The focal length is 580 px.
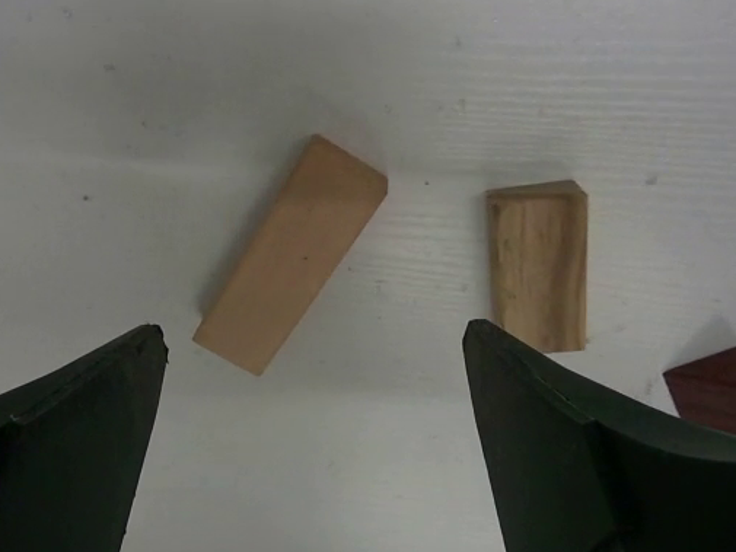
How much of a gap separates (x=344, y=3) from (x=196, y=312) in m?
0.125

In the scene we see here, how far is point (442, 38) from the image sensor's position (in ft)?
0.574

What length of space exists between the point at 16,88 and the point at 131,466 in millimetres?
141

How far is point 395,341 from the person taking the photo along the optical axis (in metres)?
0.225

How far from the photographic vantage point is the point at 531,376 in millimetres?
103

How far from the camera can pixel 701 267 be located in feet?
0.676

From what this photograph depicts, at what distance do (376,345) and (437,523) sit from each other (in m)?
0.101

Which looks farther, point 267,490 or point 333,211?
point 267,490

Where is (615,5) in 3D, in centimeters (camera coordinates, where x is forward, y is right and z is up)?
(16.9, 7.2, 7.9)

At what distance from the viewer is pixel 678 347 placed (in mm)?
221

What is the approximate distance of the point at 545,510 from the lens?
95mm

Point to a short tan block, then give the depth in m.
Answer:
(538,265), 0.192 m

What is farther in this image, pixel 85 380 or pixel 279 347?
pixel 279 347

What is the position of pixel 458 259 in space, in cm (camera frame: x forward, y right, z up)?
(20.8, 3.2, 0.6)

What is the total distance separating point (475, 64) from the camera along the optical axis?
0.178m

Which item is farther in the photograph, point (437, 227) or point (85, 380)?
point (437, 227)

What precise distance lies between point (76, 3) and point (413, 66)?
108 mm

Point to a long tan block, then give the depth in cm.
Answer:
(290, 254), 19.5 cm

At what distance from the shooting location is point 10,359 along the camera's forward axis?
0.238 m
